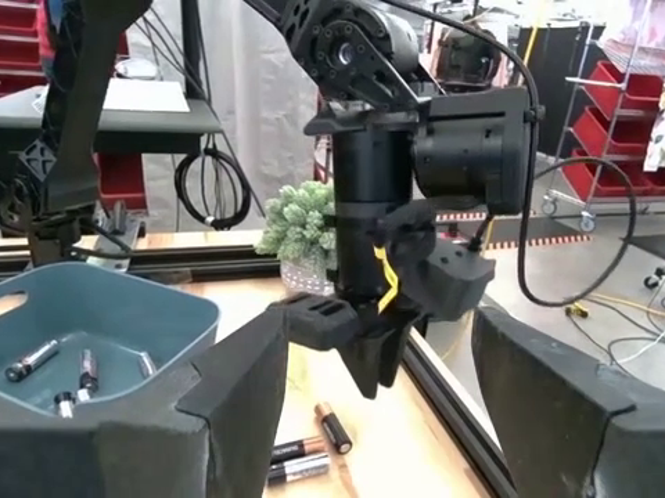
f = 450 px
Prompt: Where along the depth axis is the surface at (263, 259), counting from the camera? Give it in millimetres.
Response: about 628 millimetres

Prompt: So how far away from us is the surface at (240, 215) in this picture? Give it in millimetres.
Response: about 1396 millimetres

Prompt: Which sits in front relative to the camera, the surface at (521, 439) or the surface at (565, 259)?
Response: the surface at (521, 439)

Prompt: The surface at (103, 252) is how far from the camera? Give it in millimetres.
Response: about 592 millimetres

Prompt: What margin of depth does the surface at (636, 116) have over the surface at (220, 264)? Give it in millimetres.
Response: about 2589 millimetres

